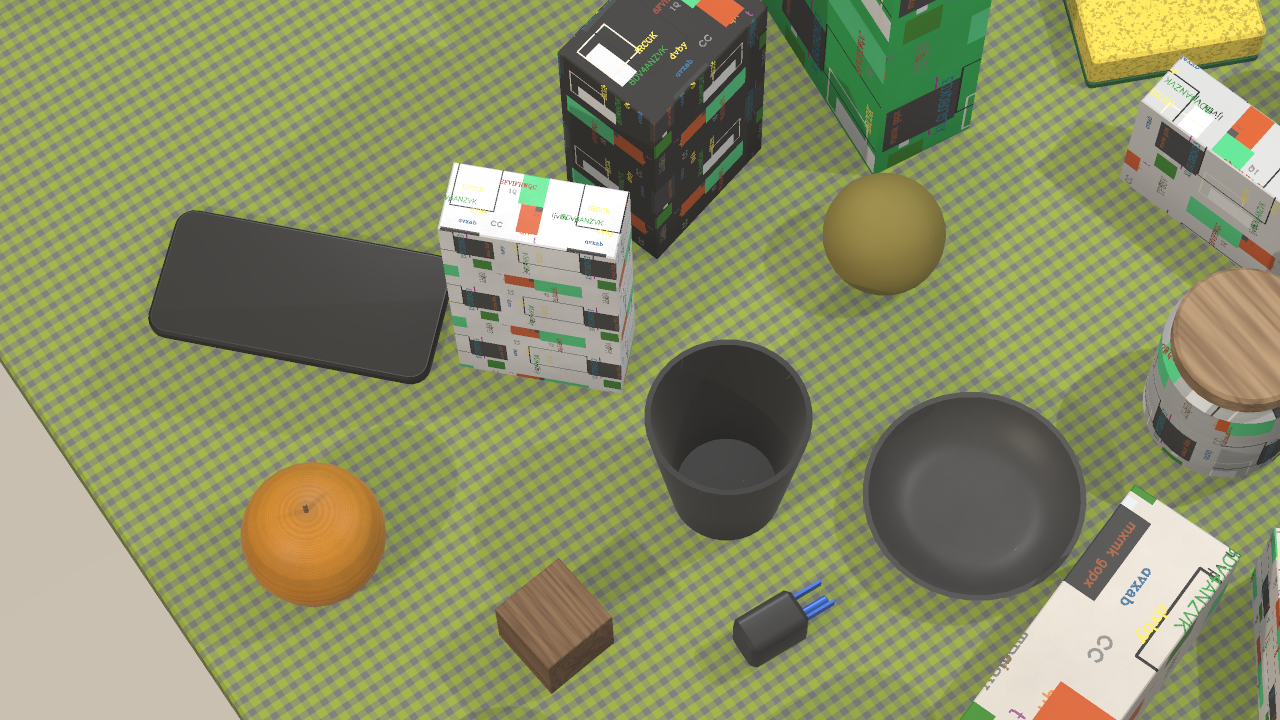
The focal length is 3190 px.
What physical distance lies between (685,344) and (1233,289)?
30.0cm

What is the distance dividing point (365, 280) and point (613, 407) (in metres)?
0.155

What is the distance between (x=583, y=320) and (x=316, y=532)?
0.574ft

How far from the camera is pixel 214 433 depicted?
1.725 m

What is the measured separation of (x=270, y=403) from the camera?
68.18 inches

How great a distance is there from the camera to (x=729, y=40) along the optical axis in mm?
1633

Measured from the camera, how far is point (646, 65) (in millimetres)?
1628

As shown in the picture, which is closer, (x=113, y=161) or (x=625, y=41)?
(x=625, y=41)

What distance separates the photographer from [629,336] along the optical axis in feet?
5.632

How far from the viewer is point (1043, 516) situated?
5.557 feet

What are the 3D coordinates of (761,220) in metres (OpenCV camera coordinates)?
(0.067, -0.077, 1.771)

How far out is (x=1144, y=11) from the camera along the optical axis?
5.853ft

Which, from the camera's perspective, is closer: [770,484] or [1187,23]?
[770,484]

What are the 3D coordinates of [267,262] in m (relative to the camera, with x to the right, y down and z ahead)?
(-0.205, -0.054, 1.756)

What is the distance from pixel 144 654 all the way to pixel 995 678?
99.3 cm

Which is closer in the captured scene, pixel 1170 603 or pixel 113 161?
pixel 1170 603

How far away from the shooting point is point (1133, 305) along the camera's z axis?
174.8cm
